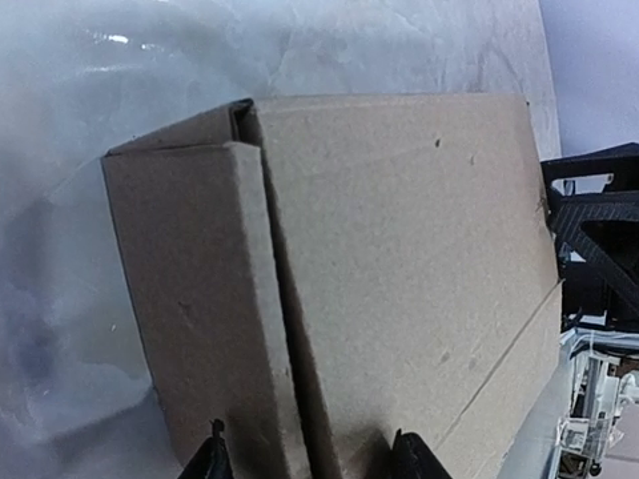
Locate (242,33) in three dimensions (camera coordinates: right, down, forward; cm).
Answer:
(-2.3, -6.3, 13.4)

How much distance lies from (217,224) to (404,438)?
0.056m

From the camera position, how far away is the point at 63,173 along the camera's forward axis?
95mm

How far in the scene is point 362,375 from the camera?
93mm

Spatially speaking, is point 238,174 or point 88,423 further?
point 88,423

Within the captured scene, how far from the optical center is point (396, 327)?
104mm

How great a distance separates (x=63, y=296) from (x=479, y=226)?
0.394ft

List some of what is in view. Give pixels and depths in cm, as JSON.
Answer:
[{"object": "box", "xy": [398, 274], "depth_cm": 10.5}]

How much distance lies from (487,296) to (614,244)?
111mm

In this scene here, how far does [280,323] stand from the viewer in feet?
0.262

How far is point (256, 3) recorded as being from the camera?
13.7 centimetres

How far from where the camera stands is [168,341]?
0.336 feet

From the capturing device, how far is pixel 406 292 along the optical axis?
10.8 centimetres

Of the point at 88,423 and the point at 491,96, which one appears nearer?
the point at 88,423

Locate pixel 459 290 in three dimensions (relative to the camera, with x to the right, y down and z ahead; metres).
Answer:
(0.040, 0.015, 0.131)

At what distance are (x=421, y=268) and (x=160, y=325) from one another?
0.209 ft

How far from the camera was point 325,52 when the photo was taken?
166 millimetres

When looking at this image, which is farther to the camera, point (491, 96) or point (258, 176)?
point (491, 96)
